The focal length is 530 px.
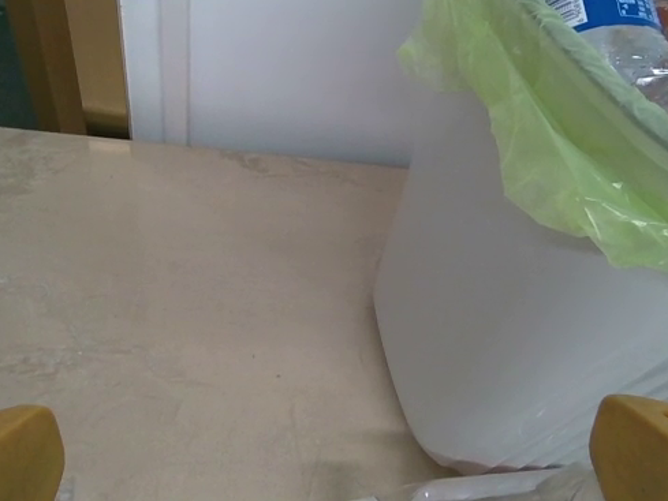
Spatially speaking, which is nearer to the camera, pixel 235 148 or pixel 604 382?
pixel 604 382

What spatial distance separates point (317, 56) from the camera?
0.521 meters

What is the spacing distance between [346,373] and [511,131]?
0.280 m

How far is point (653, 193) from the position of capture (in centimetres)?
16.4

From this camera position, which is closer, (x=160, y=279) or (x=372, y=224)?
(x=160, y=279)

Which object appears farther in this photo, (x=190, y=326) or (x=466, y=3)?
(x=190, y=326)

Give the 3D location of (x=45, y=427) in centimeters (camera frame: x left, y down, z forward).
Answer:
(5.0, 3.1, 9.0)

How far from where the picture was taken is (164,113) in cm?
55.8

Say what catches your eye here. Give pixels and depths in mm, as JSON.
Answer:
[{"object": "bin", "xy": [541, 358], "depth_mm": 249}]

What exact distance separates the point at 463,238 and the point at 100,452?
27.2 centimetres

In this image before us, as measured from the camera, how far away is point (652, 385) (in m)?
0.249

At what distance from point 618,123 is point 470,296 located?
13.8cm

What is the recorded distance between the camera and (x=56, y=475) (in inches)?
3.72

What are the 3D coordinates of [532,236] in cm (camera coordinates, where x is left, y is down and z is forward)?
(-8.4, -0.6, 22.8)

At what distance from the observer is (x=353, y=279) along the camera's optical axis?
49.0 cm

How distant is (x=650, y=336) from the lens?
0.210m

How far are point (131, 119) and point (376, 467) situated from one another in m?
0.424

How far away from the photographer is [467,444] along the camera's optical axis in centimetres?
33.4
